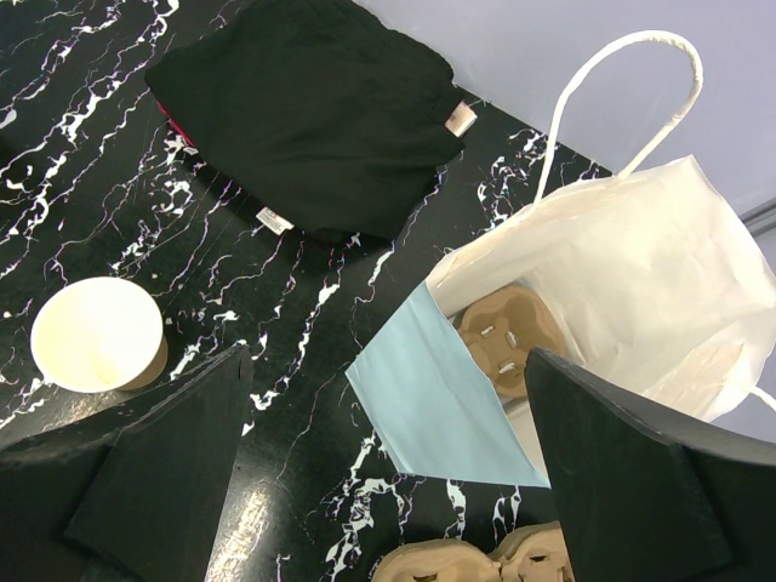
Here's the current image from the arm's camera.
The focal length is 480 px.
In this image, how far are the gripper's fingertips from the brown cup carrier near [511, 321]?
The fingertips are 394 millimetres from the brown cup carrier near [511, 321].
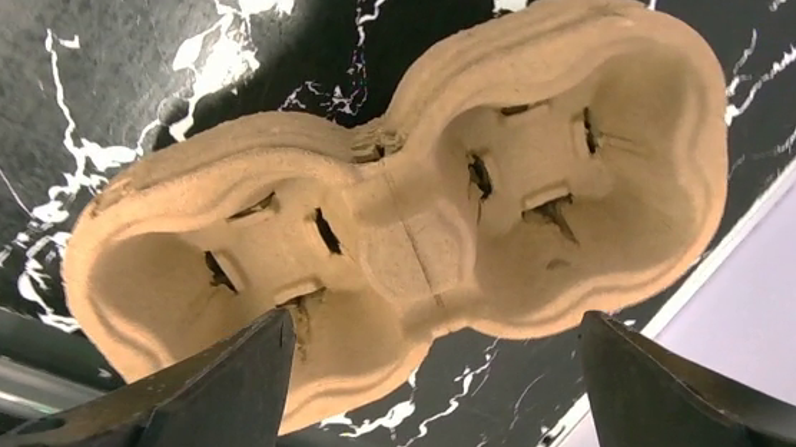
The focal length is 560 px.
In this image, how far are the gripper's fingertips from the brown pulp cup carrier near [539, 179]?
The fingertips are 96 millimetres from the brown pulp cup carrier near [539, 179].
